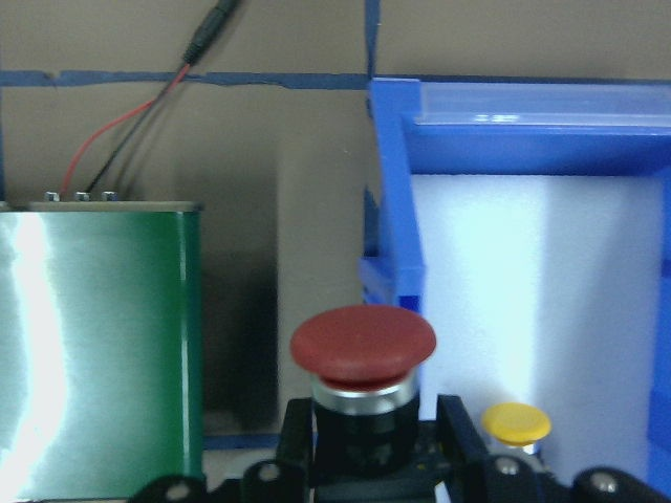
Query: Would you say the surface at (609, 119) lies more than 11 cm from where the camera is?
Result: Yes
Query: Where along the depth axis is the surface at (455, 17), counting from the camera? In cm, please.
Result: 31.6 cm
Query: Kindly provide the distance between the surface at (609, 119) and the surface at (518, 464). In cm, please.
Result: 21.8 cm
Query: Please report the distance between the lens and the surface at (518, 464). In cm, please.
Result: 11.0 cm
